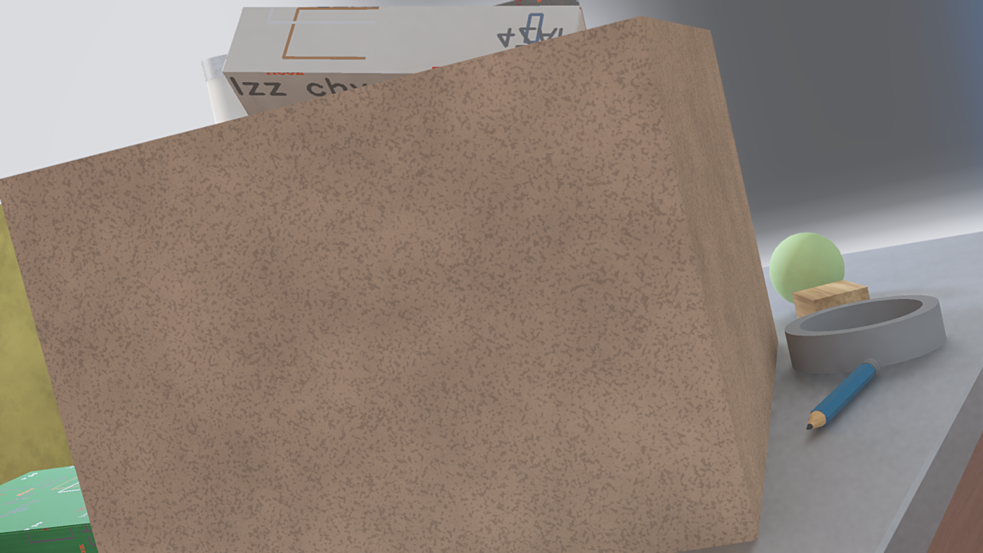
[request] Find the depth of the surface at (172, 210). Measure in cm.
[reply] Roughly 60.1 cm
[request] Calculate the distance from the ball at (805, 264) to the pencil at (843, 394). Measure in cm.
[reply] Roughly 30.0 cm
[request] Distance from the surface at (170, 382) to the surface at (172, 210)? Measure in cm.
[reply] Roughly 7.8 cm
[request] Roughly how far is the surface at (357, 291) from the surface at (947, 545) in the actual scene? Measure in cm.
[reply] Roughly 188.0 cm
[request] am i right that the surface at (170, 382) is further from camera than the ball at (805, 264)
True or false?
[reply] False
